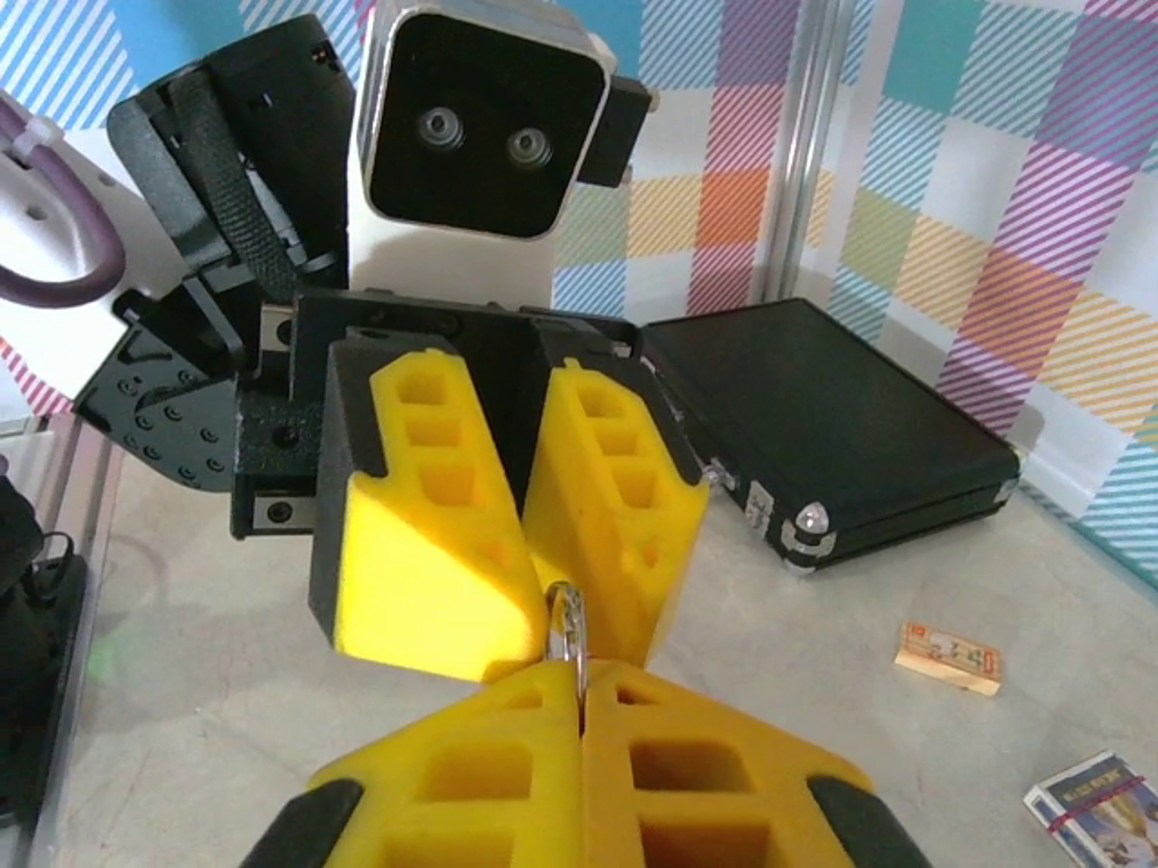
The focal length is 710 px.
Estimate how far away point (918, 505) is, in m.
0.510
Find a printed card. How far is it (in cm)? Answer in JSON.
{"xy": [1095, 805], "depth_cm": 37.3}
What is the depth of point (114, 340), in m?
0.226
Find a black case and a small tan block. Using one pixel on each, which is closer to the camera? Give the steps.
Black case: pixel (833, 434), depth ~ 55.1 cm
Small tan block: pixel (949, 659), depth ~ 44.9 cm
Comparison: 44.9 < 55.1
Closer to the camera: small tan block
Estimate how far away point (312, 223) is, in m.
0.203
